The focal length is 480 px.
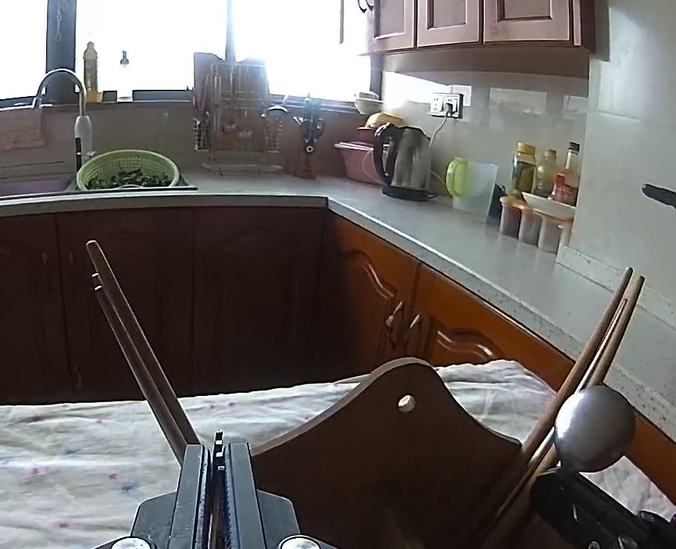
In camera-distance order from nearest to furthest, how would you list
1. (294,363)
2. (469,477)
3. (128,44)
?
1. (469,477)
2. (294,363)
3. (128,44)

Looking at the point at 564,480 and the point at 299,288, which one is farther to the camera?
the point at 299,288

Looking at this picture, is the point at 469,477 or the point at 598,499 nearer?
the point at 598,499

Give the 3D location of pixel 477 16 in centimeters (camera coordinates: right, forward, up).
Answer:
(38.9, 106.1, 64.2)

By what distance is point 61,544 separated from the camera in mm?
236

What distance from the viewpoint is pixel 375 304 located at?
3.614 ft

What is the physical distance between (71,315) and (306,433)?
117.7cm

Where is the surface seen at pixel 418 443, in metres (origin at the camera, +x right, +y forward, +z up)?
(0.033, 0.176, -0.063)

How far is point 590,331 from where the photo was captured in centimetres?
61.9

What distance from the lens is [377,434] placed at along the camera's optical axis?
0.170 m

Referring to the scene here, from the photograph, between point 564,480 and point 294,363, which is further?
point 294,363

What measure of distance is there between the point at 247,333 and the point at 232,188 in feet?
1.344

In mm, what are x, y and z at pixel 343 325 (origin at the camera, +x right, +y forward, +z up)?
(15, 1245, -129)

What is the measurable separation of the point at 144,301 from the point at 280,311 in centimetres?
38.0

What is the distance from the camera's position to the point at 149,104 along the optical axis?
153.1 centimetres

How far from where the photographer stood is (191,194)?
1.166 meters

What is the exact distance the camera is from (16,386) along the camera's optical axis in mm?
1105

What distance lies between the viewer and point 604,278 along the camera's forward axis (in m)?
0.871

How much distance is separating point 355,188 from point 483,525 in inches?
54.74

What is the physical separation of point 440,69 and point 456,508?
171.8 centimetres

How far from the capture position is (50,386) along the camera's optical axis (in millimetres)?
1151

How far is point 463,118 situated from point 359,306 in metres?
0.850

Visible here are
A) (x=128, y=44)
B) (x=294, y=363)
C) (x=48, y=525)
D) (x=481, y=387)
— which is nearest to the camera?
(x=48, y=525)
